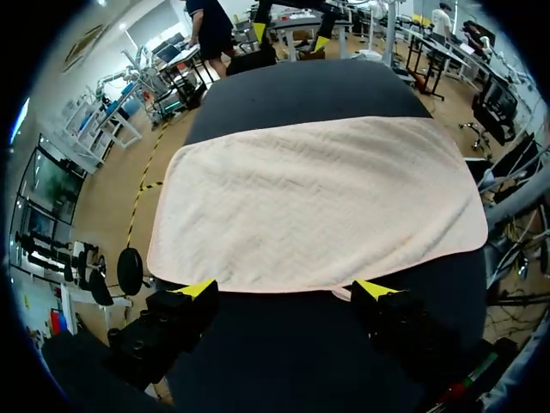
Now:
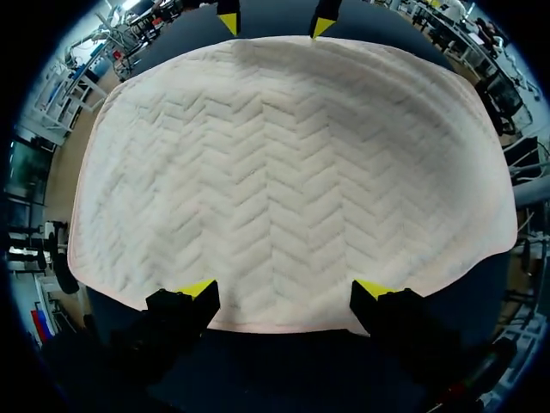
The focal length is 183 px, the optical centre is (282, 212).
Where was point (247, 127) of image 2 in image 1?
[280, 194]
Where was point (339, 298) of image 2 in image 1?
[328, 272]
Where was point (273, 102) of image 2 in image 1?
[292, 180]
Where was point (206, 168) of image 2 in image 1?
[261, 214]
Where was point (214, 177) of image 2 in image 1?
[265, 219]
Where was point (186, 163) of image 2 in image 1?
[249, 211]
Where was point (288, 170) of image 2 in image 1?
[300, 215]
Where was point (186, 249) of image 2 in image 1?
[251, 253]
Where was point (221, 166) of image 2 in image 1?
[268, 213]
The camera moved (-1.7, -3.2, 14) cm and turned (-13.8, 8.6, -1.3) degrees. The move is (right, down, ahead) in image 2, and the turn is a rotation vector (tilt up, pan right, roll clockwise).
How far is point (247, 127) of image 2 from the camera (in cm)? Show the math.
Match in image 1: (280, 194)
Lens distortion: too large to triangulate
Estimated depth: about 12.7 cm
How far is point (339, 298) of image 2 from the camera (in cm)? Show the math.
Match in image 1: (328, 272)
Lens distortion: too large to triangulate
Estimated depth: about 11.1 cm
